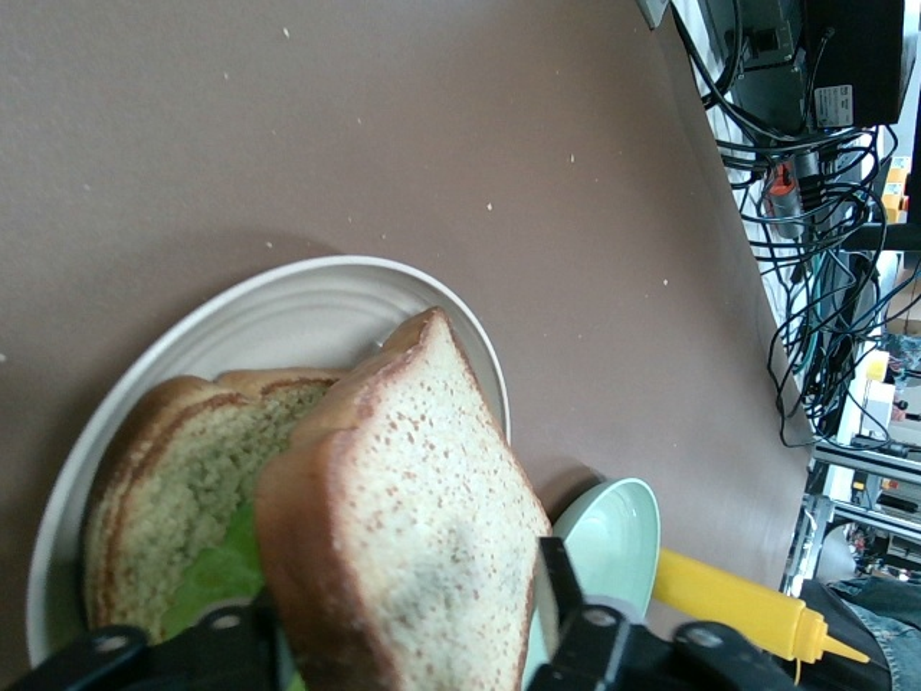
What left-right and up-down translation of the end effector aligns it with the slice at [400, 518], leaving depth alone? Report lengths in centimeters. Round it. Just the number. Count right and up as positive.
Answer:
-1, +2
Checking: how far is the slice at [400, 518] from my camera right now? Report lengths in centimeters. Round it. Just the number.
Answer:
14
